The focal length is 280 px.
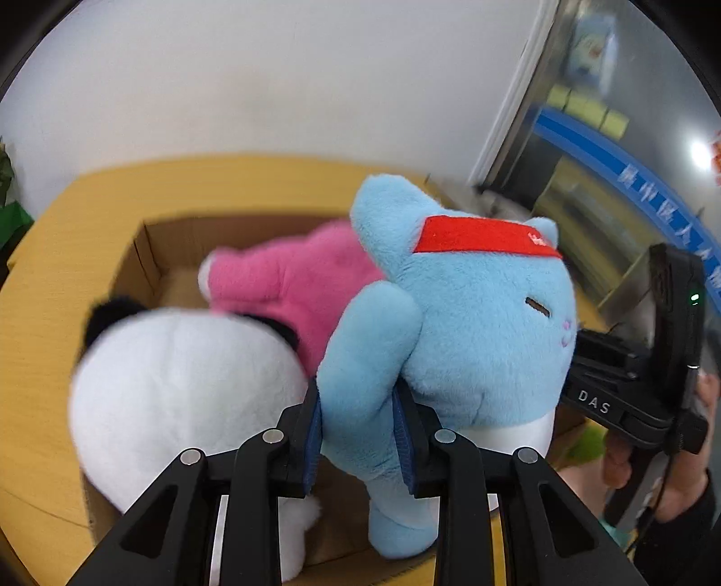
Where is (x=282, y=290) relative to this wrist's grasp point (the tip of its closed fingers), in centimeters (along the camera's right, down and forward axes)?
(-6.2, -5.4, 9.8)

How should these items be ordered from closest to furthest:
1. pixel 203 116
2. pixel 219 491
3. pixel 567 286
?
pixel 219 491
pixel 567 286
pixel 203 116

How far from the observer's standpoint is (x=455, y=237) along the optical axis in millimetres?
95

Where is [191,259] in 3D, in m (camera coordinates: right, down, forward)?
(-0.191, -0.062, 0.277)

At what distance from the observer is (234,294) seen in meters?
0.220

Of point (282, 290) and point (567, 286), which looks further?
point (282, 290)

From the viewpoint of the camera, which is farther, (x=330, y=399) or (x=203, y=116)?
(x=203, y=116)

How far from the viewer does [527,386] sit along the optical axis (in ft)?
0.284

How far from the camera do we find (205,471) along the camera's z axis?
0.060 m

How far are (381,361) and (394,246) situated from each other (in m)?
0.043

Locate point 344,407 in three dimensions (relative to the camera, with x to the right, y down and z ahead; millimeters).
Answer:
(-4, 34, 94)

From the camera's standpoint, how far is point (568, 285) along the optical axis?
0.297 ft

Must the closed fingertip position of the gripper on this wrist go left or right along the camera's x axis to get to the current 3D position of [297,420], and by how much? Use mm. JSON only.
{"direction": "left", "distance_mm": 20}

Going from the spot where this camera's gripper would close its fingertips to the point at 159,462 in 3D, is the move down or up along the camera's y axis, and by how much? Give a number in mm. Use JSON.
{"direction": "down", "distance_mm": 22}

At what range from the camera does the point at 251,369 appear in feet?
0.388

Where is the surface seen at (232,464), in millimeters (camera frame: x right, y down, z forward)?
(-37, 45, 67)

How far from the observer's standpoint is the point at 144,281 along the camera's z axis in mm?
231

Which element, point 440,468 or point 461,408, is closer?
point 440,468

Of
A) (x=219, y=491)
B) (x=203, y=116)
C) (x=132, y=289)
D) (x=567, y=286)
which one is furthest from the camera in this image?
(x=203, y=116)

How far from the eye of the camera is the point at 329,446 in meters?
0.103

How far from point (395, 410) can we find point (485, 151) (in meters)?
1.025

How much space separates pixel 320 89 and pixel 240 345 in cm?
70.1

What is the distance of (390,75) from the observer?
530 millimetres

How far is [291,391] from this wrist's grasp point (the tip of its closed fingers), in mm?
32

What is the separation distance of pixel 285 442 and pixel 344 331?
43 millimetres

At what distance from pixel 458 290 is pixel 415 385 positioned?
3.8cm

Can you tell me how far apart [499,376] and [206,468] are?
0.099 m
